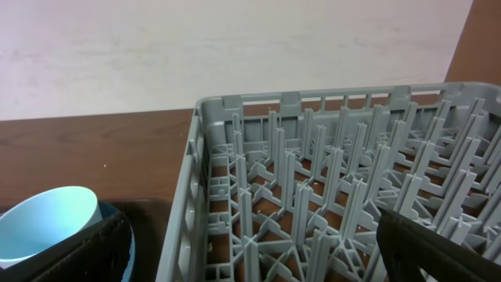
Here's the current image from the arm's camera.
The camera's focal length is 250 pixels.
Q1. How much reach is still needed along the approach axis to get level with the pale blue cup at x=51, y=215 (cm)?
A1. ~10.8 centimeters

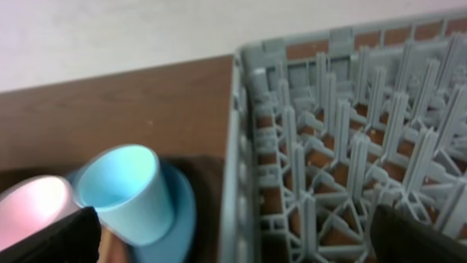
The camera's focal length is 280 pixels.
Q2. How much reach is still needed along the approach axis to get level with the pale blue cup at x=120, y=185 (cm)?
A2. ~16.6 centimeters

